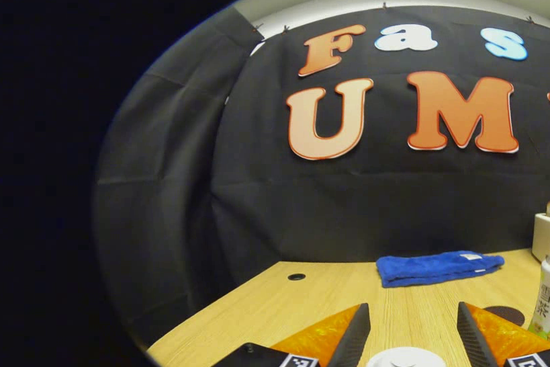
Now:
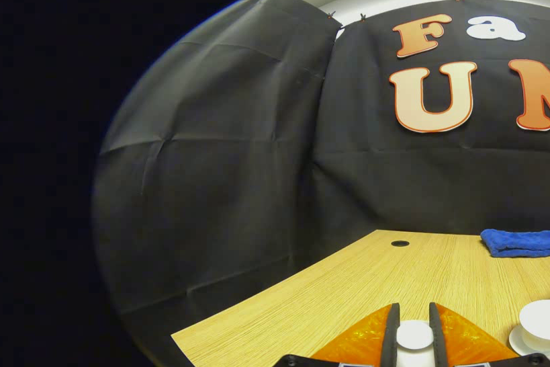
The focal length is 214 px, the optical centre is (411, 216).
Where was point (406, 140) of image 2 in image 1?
[299, 167]
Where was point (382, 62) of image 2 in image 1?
[285, 81]
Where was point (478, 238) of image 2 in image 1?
[374, 266]
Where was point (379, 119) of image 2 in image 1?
[276, 145]
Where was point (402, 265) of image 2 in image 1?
[293, 301]
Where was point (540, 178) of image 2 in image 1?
[435, 199]
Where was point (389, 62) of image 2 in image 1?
[290, 82]
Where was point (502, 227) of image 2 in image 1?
[400, 253]
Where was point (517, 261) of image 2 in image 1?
[408, 290]
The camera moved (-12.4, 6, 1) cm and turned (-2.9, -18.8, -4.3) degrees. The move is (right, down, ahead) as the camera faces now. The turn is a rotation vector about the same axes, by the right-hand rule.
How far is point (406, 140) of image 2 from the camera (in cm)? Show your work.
Same point in image 1: (299, 167)
Lens distortion: too large to triangulate
Estimated depth: about 68.7 cm
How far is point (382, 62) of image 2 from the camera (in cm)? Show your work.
Same point in image 1: (285, 81)
Lens distortion: too large to triangulate
Estimated depth: about 64.3 cm
